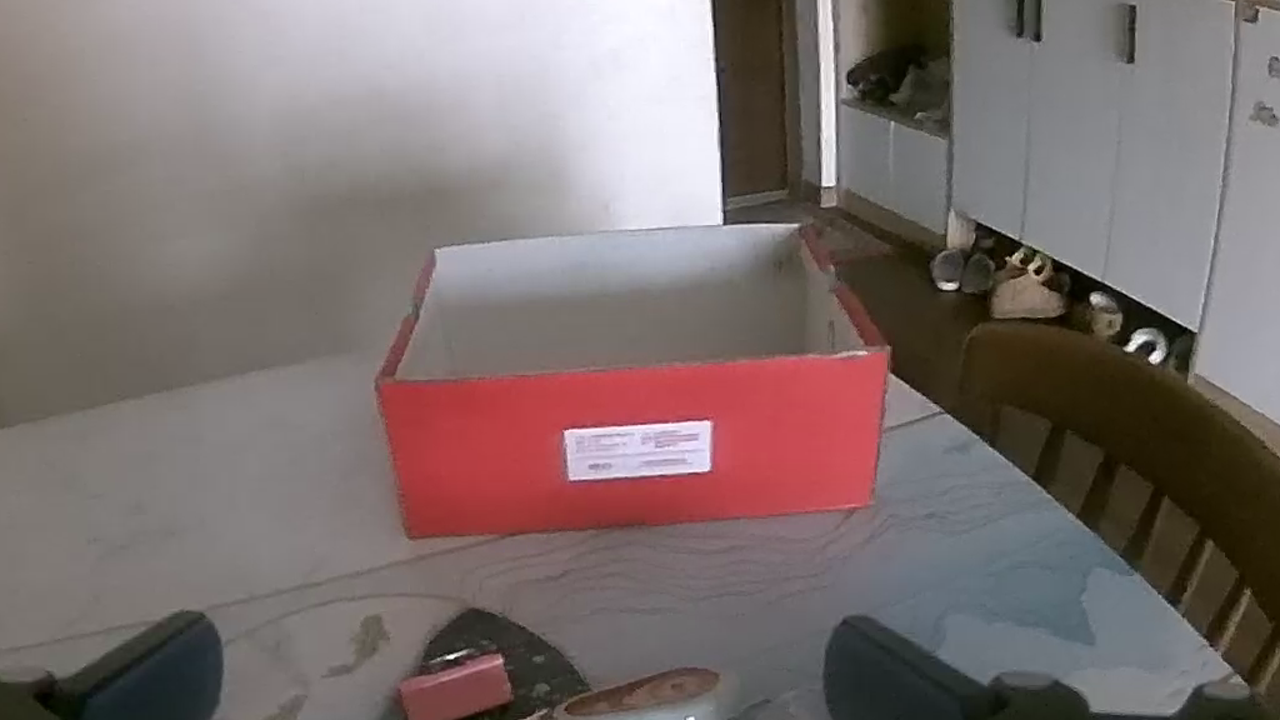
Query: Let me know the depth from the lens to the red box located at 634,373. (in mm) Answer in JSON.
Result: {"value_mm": 469}
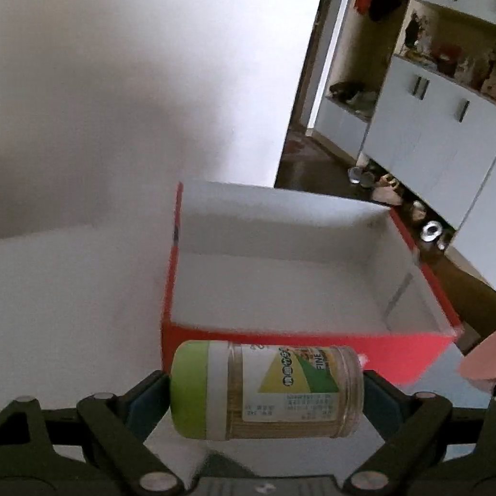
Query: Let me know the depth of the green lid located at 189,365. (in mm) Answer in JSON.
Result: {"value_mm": 118}
